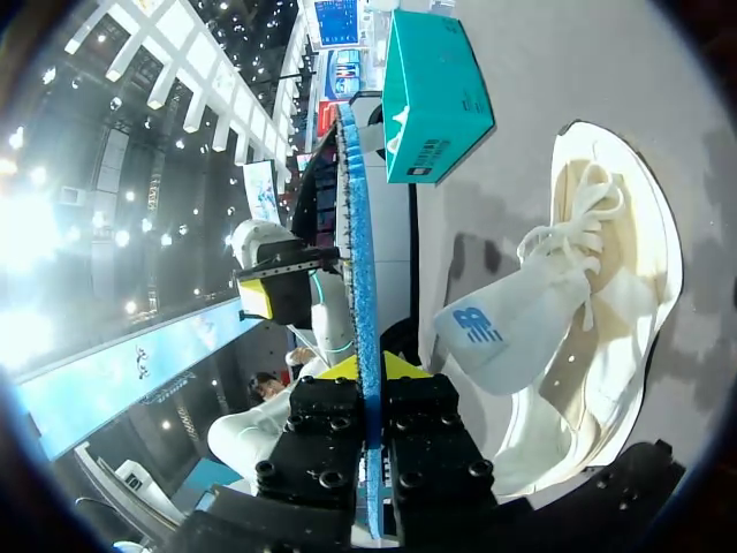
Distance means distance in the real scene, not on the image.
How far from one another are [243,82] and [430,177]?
8040 mm

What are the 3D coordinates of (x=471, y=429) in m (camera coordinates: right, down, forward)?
(0.200, 0.336, 0.389)

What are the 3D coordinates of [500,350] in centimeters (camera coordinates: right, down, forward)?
(6.0, 4.0, 9.9)

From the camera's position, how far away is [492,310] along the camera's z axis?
0.364 ft

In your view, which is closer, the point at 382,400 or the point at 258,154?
the point at 382,400

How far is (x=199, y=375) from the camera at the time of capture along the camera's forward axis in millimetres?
4397

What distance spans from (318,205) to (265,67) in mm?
7095

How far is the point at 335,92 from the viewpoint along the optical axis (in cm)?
590.3

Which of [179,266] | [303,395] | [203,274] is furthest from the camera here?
[203,274]

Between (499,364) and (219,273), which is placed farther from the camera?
(219,273)

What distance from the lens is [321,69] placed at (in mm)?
5643

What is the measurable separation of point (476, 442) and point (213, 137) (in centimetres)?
743.0

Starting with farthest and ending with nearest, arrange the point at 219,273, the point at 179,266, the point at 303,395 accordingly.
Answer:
the point at 219,273 → the point at 179,266 → the point at 303,395

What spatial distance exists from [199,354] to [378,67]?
8.726 meters

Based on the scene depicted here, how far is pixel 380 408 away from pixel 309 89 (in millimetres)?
8777

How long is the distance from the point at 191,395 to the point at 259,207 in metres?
5.239

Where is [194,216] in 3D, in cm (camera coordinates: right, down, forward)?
(-437.7, -119.6, 470.0)

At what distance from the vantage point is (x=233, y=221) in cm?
603.3

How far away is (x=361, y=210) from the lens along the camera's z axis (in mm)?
82

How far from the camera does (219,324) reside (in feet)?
17.351

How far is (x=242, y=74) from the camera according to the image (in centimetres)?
495.4

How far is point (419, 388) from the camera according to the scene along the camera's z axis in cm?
7.7

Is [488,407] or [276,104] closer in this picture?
[488,407]
